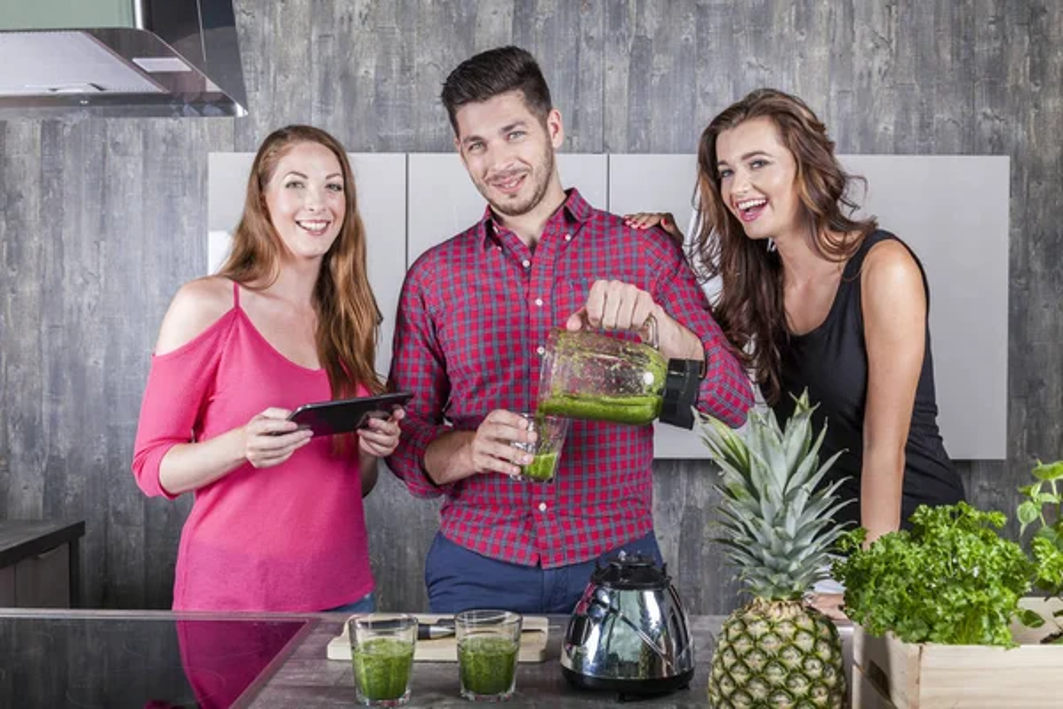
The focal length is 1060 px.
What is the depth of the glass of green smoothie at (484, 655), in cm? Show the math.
Edges: (488, 610), (488, 700)
Actual size: about 11.1 cm
Size in the image = 700 - 610 = 90 px
Distance from the camera = focal length * actual size / size in the image = 1060 * 11.1 / 90 = 130.7 cm
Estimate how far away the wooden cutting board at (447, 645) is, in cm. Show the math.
Edges: (333, 638), (548, 637)
Actual size: about 30.0 cm
Size in the image = sqrt((548 - 333)^2 + (638 - 637)^2) = 215 px
Distance from the camera = focal length * actual size / size in the image = 1060 * 30.0 / 215 = 147.9 cm
